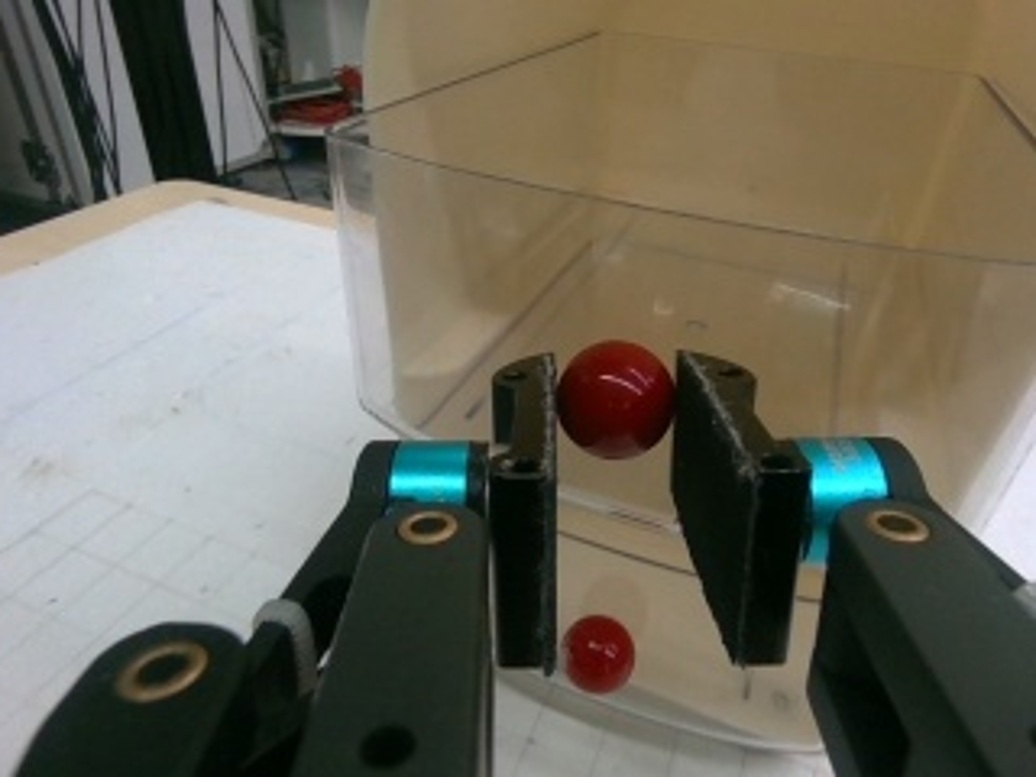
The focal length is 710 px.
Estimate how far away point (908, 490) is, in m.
0.08
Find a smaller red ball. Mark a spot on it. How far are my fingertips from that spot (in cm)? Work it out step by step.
Where the fingertips would meet: at (598, 428), depth ~ 11.2 cm
Smaller red ball: at (600, 649), depth ~ 15.7 cm
Forward = object depth - fingertip depth = 15.7 - 11.2 = 4.5 cm
Right of the fingertips ~ 0.4 cm
Down from the fingertips ~ 5.2 cm
Distance = sqrt(forward**2 + right**2 + down**2) = sqrt(4.5**2 + 0.4**2 + 5.2**2) = 6.9 cm
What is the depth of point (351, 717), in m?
0.05
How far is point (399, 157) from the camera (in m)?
0.14
